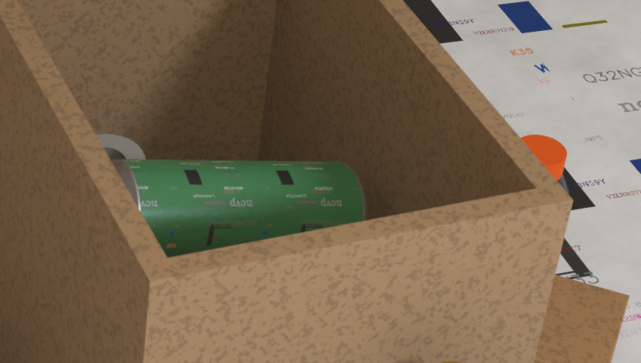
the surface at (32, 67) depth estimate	89.6 cm
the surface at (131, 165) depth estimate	93.7 cm
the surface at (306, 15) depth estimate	106.6 cm
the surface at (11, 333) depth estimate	100.9 cm
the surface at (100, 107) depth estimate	109.3 cm
